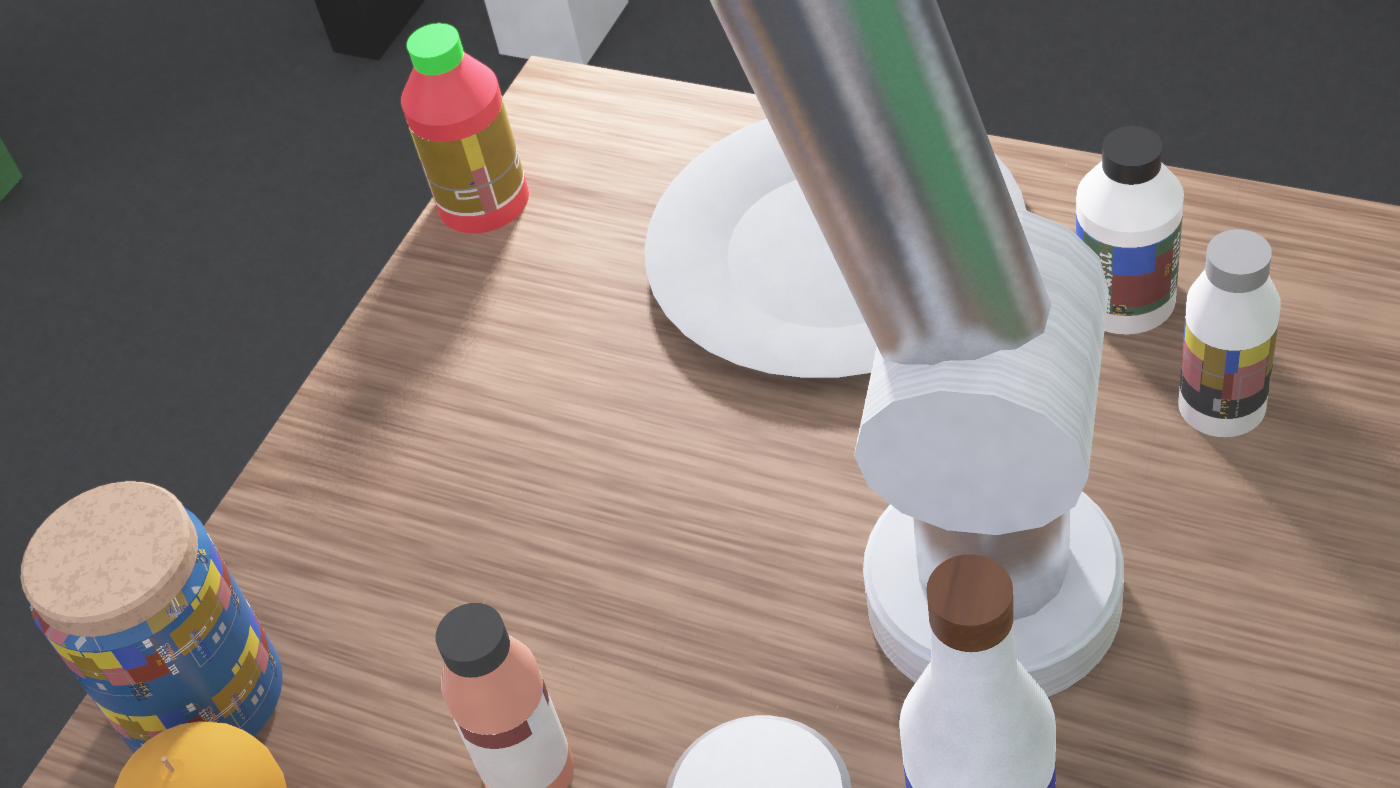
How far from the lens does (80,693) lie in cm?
210.4

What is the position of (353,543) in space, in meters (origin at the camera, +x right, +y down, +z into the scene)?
(-0.186, 0.080, 0.997)

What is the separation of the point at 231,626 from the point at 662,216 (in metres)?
0.371

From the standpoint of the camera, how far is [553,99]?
121.2 centimetres

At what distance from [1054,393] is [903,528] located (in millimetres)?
196

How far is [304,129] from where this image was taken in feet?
8.849

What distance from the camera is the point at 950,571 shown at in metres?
0.654

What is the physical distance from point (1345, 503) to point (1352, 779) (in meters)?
0.154

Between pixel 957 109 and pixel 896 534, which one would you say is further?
pixel 896 534

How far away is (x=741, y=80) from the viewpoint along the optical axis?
2630mm

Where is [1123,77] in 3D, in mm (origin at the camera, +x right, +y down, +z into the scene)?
(576, -431, 2521)

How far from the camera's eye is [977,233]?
0.693 m

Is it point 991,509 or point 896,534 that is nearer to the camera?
point 991,509

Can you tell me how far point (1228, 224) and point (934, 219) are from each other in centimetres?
43.5

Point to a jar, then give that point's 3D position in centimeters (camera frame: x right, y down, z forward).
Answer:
(149, 614), at (-24.6, 9.9, 82.9)

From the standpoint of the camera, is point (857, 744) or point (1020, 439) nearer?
point (1020, 439)

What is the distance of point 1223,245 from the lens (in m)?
0.892

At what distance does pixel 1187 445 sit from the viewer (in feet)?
3.150
